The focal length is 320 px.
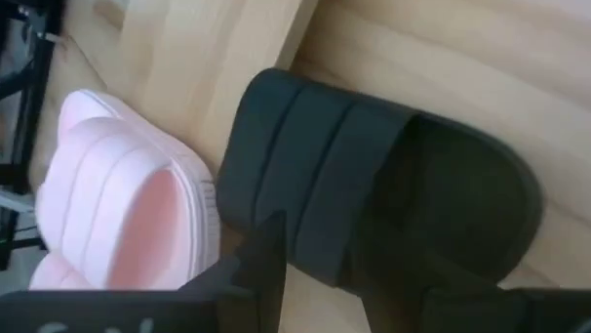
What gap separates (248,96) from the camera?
0.15 metres

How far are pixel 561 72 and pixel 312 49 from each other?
13.3 cm

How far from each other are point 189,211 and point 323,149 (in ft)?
0.28

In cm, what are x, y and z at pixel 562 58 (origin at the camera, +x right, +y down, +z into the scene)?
(11.1, -4.5, 13.2)

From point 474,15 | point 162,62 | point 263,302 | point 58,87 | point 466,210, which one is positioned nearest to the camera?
point 263,302

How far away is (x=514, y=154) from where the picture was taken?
12.8 cm

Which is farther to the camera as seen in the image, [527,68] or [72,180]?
[72,180]

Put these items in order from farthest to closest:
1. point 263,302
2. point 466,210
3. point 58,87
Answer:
point 58,87
point 466,210
point 263,302

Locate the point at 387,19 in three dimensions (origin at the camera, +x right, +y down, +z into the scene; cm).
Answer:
(5.3, -8.4, 18.1)

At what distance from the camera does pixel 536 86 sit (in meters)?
0.14

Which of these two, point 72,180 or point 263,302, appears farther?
point 72,180

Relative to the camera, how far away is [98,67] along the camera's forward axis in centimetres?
43.8

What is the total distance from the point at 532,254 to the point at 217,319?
0.15m

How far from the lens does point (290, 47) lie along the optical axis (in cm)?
16.6

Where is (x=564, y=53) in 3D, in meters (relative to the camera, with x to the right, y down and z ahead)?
(0.112, -0.047, 0.132)

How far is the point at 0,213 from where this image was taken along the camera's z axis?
70.4cm

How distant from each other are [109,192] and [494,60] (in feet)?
0.68

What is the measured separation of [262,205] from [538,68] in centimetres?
13.6

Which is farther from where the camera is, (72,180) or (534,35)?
(72,180)

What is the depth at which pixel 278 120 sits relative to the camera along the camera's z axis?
0.478 feet

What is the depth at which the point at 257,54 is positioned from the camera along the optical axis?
6.64 inches

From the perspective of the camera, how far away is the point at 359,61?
0.19 metres

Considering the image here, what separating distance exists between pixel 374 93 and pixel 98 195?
16.7cm
